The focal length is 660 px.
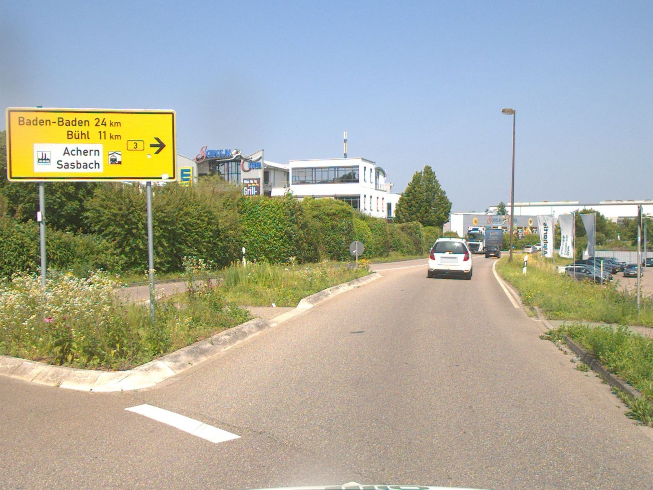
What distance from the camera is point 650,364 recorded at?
6824mm

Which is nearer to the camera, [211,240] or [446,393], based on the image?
[446,393]

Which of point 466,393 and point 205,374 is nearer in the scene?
point 466,393

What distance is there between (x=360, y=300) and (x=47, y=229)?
12.2 metres

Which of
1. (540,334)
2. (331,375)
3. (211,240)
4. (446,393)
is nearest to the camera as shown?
(446,393)

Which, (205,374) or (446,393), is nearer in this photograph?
(446,393)

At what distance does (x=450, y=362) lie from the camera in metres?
8.30

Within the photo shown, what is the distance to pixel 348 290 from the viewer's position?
60.4ft

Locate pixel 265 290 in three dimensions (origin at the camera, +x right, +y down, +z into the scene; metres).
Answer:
(-1.50, 1.06, 16.25)

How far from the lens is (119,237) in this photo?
79.3ft

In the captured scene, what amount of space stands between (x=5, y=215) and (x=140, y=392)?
17.0m

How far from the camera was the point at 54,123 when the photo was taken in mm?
10582

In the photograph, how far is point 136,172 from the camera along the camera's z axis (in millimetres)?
10783

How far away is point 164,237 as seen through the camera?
25601 millimetres

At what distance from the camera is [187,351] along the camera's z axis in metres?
8.61

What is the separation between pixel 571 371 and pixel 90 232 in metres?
19.9

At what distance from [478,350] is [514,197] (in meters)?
27.5

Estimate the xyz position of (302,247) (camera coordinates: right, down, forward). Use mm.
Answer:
(-1339, 138, 37090)

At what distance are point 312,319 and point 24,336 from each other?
5092mm

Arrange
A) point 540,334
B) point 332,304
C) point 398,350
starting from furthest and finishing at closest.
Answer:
point 332,304 > point 540,334 > point 398,350

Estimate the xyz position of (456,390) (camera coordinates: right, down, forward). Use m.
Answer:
(1.34, 1.43, 6.79)

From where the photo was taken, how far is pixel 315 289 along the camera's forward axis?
16850 mm

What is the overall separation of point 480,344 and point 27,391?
5979 mm
